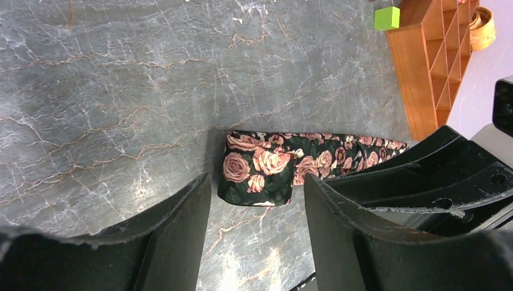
**With respect to the gripper, is the small green cube located on the left or on the right?**
right

**Where along the depth axis is the small green cube, counting from the camera? A rough figure will do.**
35 cm

